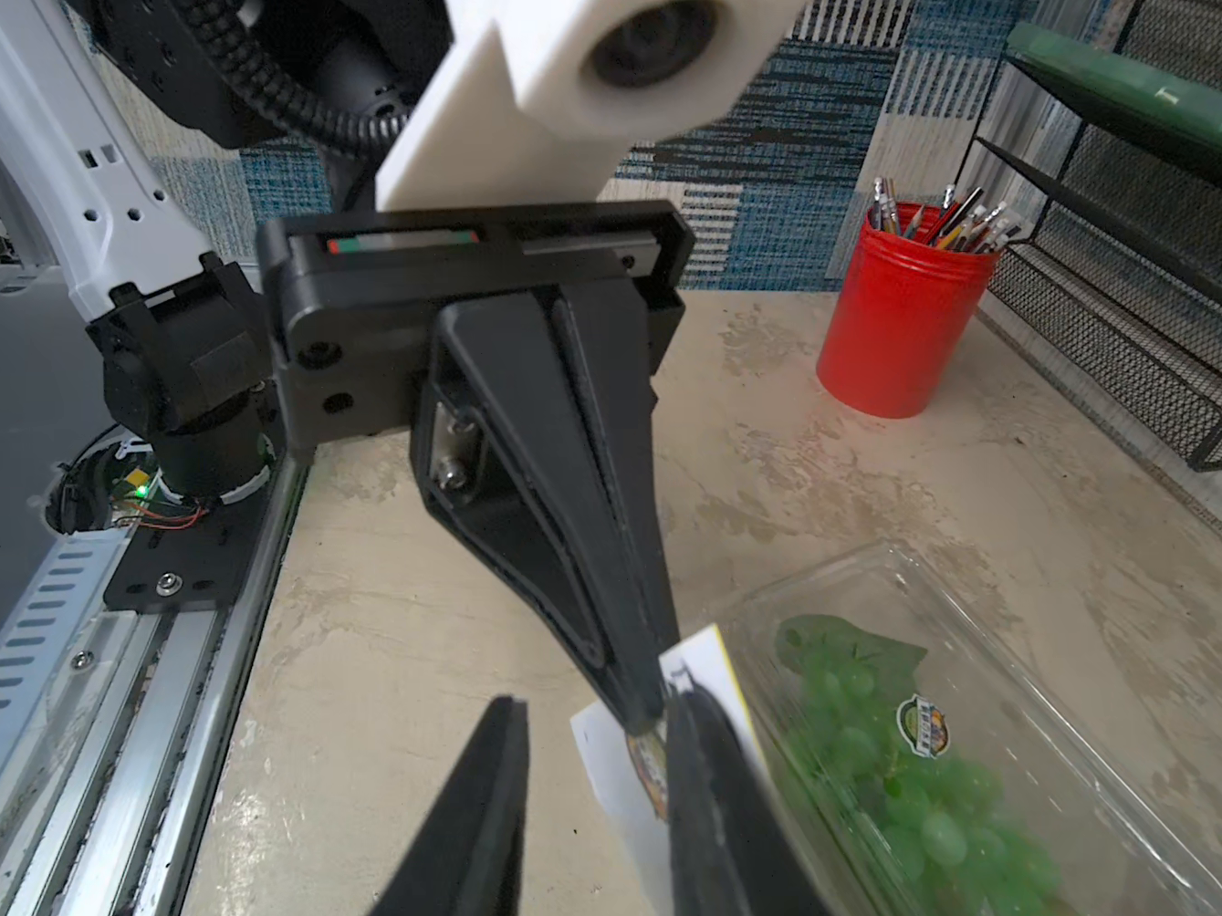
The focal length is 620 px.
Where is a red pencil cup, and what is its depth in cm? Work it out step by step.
Location: (910, 295)
Edge pixels: (873, 414), (929, 247)
Span in the image = sqrt((929 - 873)^2 + (414 - 247)^2) = 176 px
True span: about 15.0 cm
Depth = focal length * true span / span in the image = 620 * 15.0 / 176 = 52.8 cm
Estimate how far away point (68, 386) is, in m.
0.496
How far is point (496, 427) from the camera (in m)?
0.125
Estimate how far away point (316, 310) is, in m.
0.113
